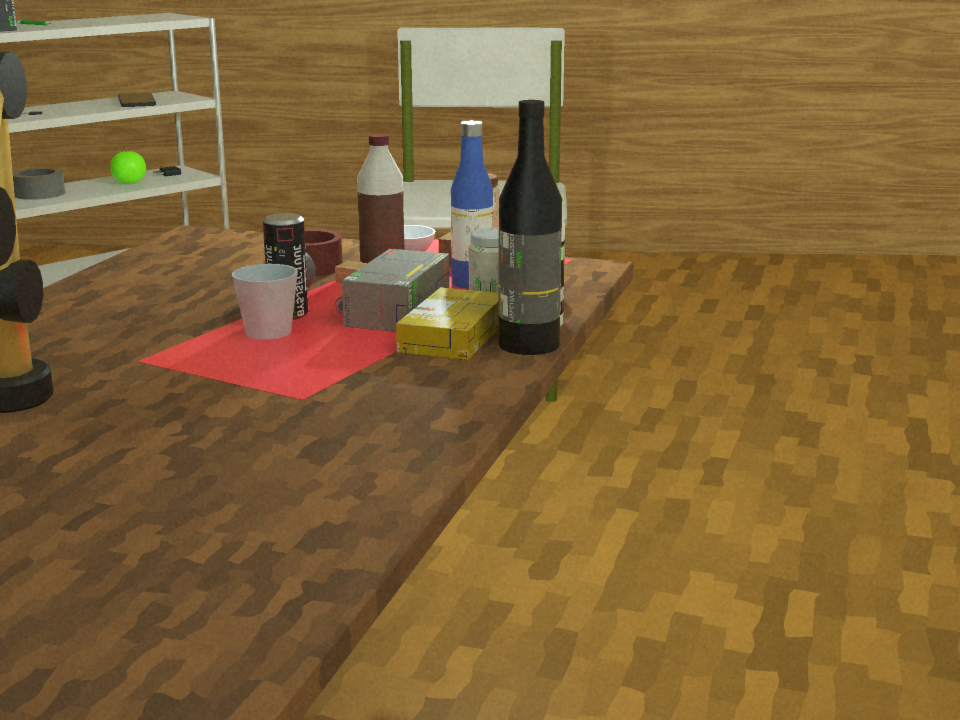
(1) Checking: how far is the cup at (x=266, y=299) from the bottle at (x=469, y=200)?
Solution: 0.35 m
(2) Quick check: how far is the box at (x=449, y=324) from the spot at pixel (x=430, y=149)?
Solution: 2.89 m
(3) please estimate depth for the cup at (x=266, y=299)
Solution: 1.60 m
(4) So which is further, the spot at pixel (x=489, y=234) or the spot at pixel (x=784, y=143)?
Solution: The spot at pixel (x=784, y=143)
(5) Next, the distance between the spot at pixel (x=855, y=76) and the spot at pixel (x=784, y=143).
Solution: 0.31 m
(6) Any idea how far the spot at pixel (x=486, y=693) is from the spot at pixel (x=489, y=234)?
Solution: 0.74 m
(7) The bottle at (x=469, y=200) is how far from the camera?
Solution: 1.79 m
